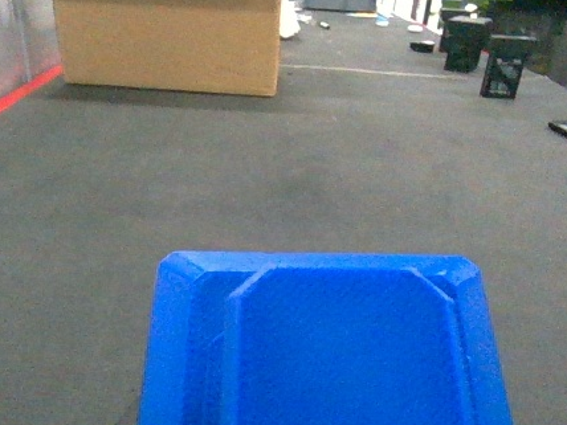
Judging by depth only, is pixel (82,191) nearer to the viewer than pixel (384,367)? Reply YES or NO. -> NO
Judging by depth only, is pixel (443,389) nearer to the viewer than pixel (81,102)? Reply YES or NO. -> YES
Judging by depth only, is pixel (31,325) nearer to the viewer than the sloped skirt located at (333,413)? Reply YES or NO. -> NO
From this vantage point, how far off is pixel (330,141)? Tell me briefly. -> Estimated at 0.94 m.
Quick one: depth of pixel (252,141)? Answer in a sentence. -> It's roughly 0.91 m from the lens.
